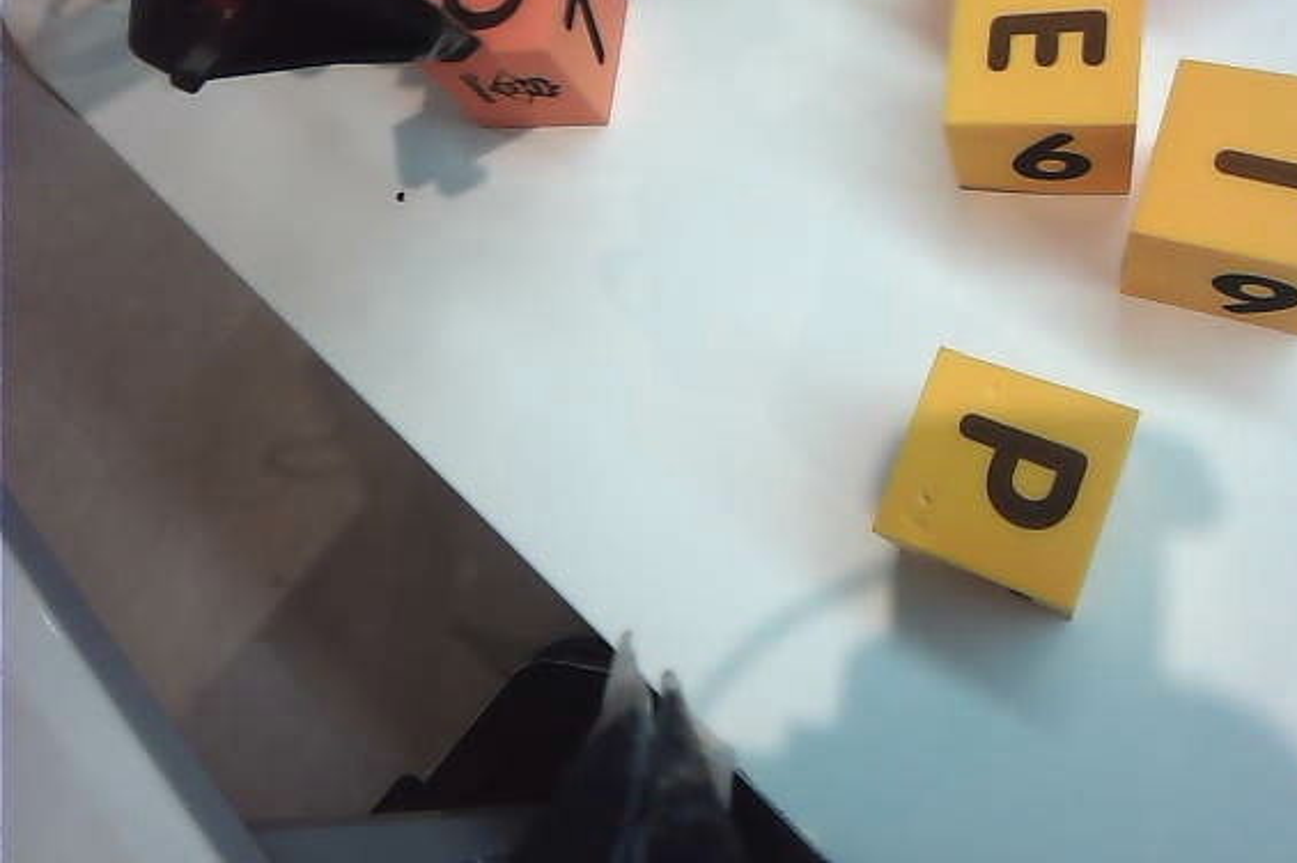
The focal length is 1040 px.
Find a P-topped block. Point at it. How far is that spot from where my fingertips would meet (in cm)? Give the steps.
Where the fingertips would meet: at (649, 714), depth ≈ 9.6 cm
P-topped block: at (1006, 471), depth ≈ 25.4 cm
Forward = object depth − fingertip depth = 25.4 − 9.6 = 15.8 cm
Right of the fingertips ≈ 7.2 cm
Down from the fingertips ≈ 0.2 cm
Total distance = √(forward² + right² + down²) = √(15.8² + 7.2² + 0.2²) = 17.4 cm
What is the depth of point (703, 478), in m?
0.326
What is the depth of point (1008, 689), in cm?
28.5
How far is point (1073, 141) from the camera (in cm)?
28.7
